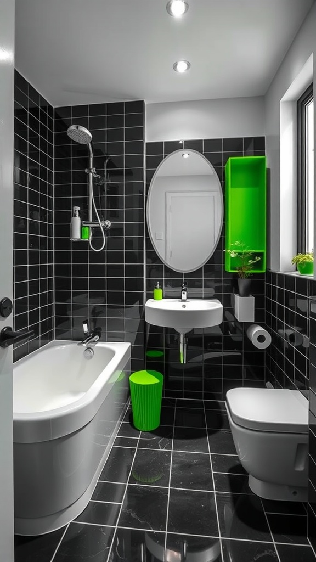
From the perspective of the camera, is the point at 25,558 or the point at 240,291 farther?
the point at 240,291

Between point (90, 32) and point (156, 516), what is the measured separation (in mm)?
2485

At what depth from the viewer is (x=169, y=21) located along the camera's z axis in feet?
5.42

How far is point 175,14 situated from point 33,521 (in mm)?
2459

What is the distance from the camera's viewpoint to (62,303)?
262 centimetres

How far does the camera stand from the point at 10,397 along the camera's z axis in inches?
38.3

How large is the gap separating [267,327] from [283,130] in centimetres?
139

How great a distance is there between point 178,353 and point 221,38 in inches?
83.3

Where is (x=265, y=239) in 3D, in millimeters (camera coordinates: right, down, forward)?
(786, -308, 2312)

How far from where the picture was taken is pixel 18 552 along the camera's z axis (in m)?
1.26

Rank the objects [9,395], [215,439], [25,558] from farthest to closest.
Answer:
[215,439]
[25,558]
[9,395]

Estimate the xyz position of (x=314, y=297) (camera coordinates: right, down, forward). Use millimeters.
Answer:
(671, 72, 1356)

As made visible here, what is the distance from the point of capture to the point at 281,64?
1999 mm

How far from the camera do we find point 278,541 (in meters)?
1.32

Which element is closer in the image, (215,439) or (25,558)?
(25,558)

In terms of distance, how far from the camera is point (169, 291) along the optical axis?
2561 mm

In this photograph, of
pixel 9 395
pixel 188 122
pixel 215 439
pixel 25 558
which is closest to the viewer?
pixel 9 395

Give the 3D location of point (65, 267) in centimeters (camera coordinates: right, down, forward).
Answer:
(-77, -11, 262)

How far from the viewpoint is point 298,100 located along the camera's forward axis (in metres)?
2.01

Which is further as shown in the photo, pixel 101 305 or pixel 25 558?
pixel 101 305

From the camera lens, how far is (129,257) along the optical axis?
2.51m

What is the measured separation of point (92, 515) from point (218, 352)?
143 centimetres

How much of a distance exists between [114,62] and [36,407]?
2.28 meters
